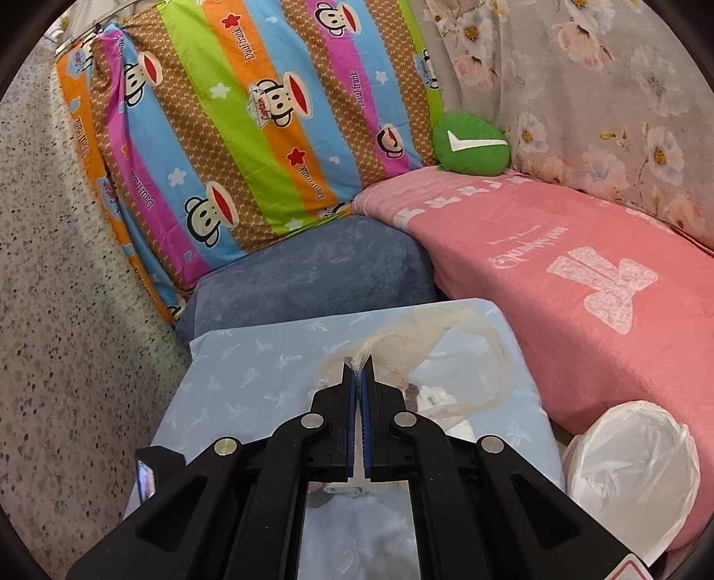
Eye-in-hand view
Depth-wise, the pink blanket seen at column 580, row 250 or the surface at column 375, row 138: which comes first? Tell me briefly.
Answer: The pink blanket seen at column 580, row 250 sits closer.
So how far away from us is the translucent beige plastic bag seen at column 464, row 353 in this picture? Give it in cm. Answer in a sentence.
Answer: The camera is 41.6 cm from the translucent beige plastic bag seen at column 464, row 353.
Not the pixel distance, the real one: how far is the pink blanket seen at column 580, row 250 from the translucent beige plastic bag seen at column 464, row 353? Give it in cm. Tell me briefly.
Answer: That's roughly 38.9 cm.
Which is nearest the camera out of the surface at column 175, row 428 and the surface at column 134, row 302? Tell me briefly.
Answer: The surface at column 175, row 428, I think.
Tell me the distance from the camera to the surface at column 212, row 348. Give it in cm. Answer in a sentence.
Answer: The camera is 58.2 cm from the surface at column 212, row 348.
